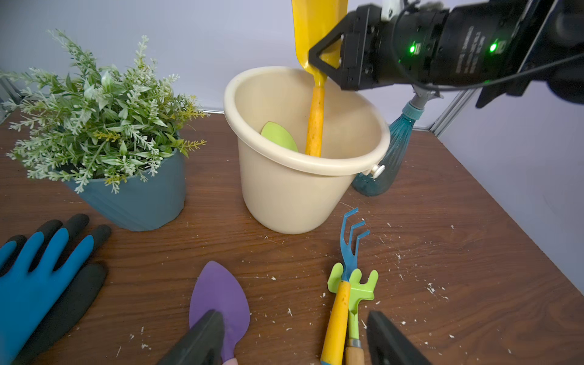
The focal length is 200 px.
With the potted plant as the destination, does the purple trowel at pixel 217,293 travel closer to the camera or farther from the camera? closer
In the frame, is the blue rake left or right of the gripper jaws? right
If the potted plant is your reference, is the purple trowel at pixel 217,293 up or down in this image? down
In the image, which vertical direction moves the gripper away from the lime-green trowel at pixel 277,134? down
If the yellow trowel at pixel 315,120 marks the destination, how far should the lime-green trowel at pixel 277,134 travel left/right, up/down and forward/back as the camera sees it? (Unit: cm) right 6.0, then up 0.4, then back 5.2
